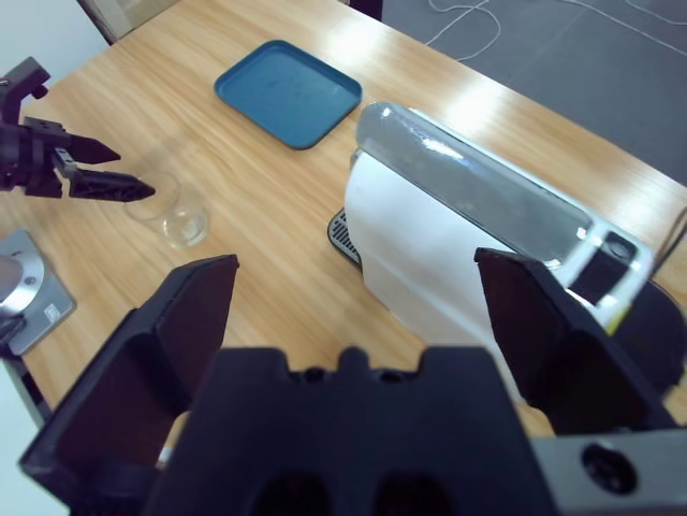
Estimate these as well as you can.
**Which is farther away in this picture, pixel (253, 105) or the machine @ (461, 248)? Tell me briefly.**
I'd go with pixel (253, 105).

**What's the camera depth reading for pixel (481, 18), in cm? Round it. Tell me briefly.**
167 cm.

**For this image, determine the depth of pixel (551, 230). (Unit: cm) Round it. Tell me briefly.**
About 19 cm.

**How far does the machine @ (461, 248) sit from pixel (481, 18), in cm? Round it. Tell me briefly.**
~207 cm

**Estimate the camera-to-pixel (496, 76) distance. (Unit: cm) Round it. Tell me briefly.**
The depth is 152 cm.

